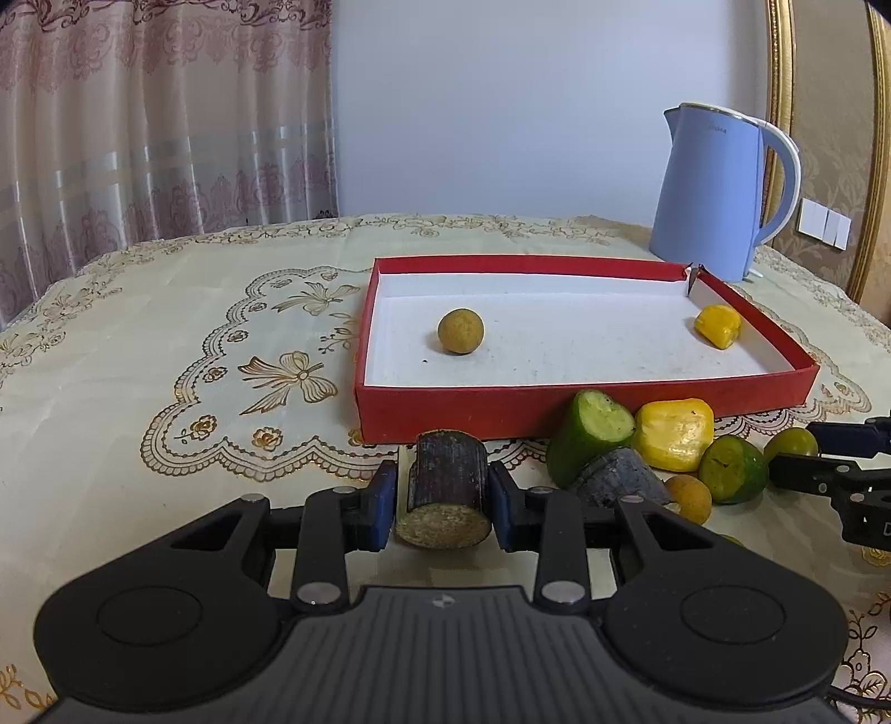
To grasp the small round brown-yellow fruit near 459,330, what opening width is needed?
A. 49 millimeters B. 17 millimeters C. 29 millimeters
C.
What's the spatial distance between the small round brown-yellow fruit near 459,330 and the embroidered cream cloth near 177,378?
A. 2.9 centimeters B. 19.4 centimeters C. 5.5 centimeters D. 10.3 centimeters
B.
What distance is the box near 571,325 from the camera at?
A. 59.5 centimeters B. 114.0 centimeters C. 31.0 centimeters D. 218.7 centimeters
C.
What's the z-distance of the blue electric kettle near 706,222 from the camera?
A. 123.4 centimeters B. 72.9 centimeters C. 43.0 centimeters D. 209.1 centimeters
C.
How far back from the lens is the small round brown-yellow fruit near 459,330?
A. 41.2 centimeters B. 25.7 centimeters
B.
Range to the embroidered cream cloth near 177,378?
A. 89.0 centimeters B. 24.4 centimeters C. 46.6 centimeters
B.
